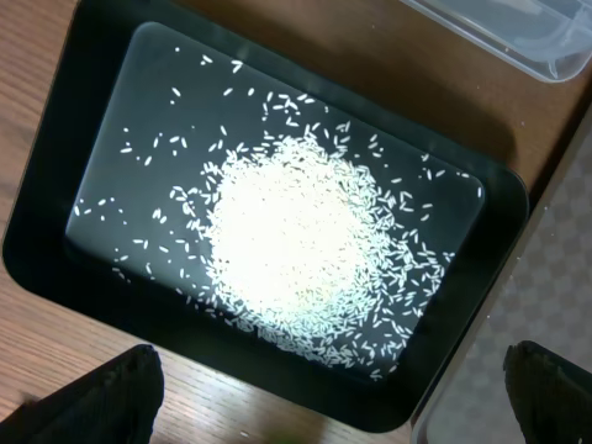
the move, not forward, that aims the claw at the shallow black rectangular tray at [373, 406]?
Options: left: 2.9 centimeters, then up: 16.4 centimeters | right: 2.9 centimeters, then down: 16.4 centimeters | left: 2.9 centimeters, then down: 16.4 centimeters | right: 2.9 centimeters, then up: 16.4 centimeters
=> right: 2.9 centimeters, then down: 16.4 centimeters
how far forward along the gripper's axis is the shallow black rectangular tray relative to the finger tips
Options: 23.1 centimeters | 12.2 centimeters
=> 12.2 centimeters
